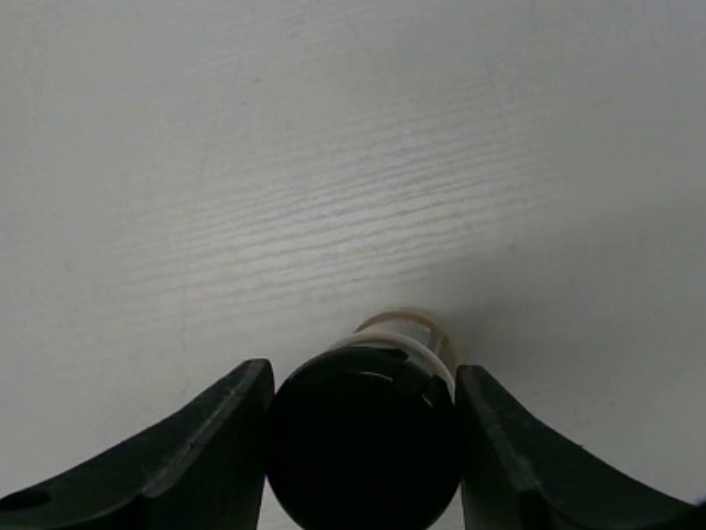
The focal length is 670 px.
For this image, is the tiny black-capped spice jar @ (365, 452) less than 10 inches away from the camera?
=> Yes
How far into the scene is the spot at (572, 410), counting from the camera (inches)?
=> 9.0
is the spot at (616, 483) closer than 5.2 inches to the camera
=> Yes
Length of the straight line joining the spot at (409, 46) and the tiny black-capped spice jar @ (365, 452) (inches)?
=> 6.3
How far are the spot at (572, 410) and the spot at (114, 437) from each other (inches)?
=> 6.7
From this vantage point, how far off is the spot at (116, 60) (inches)?
=> 9.9
Estimate the distance that separates the spot at (616, 483) and the spot at (282, 277). Use inches.
=> 6.9
